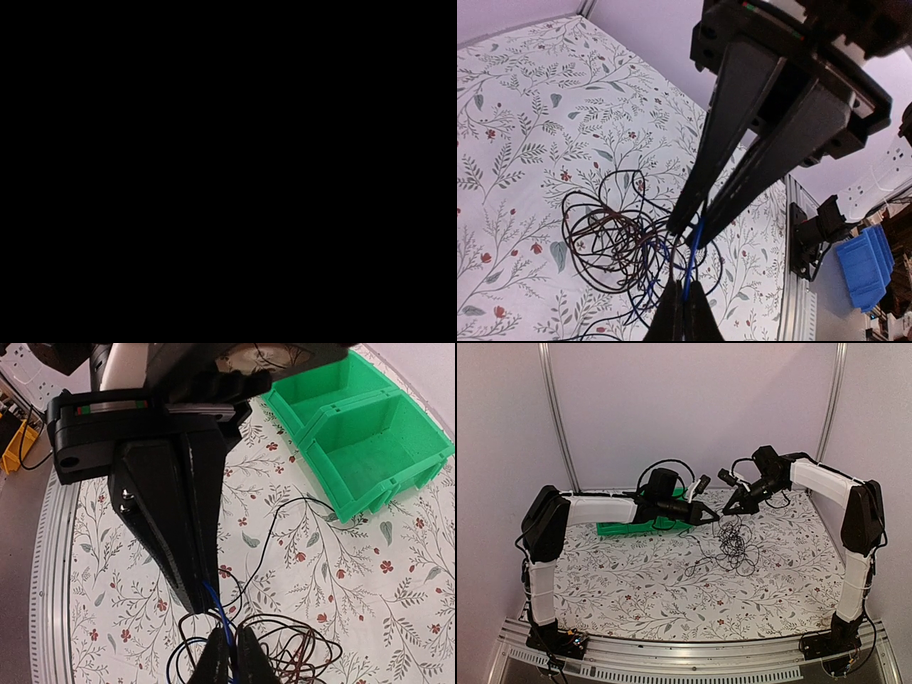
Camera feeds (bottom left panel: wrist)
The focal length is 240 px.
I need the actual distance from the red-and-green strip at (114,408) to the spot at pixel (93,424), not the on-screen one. 0.5 inches
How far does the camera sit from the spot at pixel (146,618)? 11.4 inches
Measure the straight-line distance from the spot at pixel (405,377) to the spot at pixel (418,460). 10.5 inches
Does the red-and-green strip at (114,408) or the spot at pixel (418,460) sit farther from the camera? the spot at pixel (418,460)
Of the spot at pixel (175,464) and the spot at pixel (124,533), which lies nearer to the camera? the spot at pixel (175,464)
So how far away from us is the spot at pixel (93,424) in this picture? 3.0 inches
